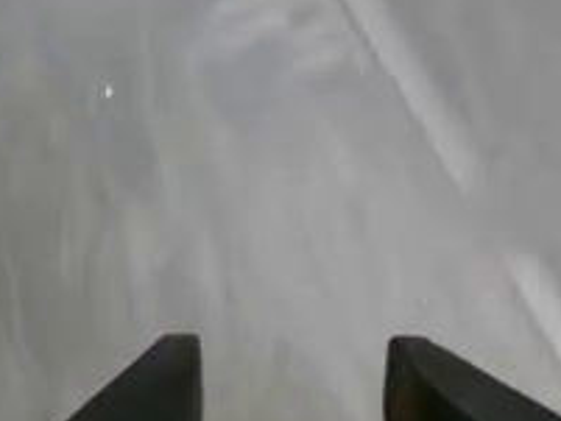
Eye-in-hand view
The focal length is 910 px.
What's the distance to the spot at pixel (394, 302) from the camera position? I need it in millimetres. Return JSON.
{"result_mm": 191}
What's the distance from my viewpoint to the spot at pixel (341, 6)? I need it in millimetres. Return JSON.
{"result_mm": 214}
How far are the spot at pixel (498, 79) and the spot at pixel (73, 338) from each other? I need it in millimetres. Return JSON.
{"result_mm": 109}
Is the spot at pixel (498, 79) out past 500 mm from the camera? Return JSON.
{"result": false}
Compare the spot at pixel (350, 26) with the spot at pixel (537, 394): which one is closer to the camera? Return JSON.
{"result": "spot at pixel (537, 394)"}
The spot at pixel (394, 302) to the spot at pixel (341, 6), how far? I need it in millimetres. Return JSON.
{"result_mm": 71}
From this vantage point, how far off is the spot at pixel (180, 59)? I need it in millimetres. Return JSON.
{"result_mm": 211}
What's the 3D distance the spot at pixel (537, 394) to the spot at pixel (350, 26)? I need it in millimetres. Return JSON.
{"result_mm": 91}
